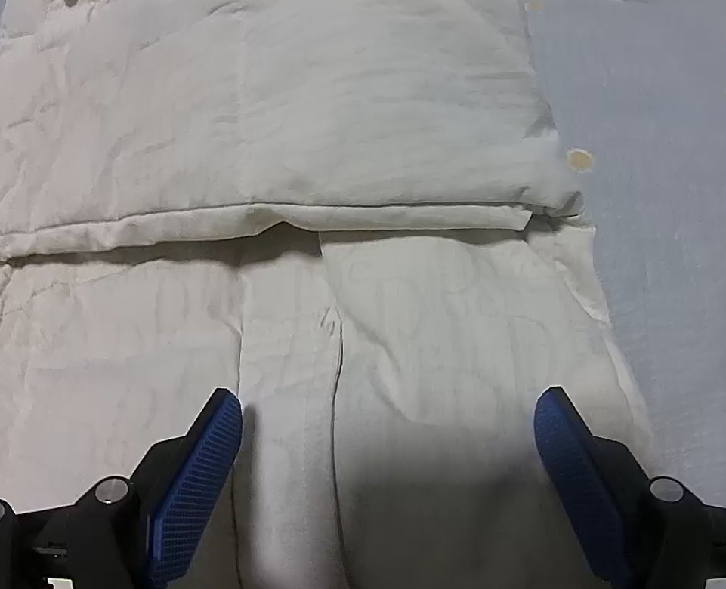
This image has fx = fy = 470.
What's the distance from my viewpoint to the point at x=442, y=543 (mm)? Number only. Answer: 104
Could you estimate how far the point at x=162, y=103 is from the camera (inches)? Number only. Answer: 6.4
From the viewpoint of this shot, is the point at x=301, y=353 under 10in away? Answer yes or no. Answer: yes
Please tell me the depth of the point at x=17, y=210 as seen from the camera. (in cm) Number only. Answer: 19.6
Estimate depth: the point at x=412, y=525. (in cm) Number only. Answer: 10.7
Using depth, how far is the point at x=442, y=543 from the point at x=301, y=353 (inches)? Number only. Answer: 2.7
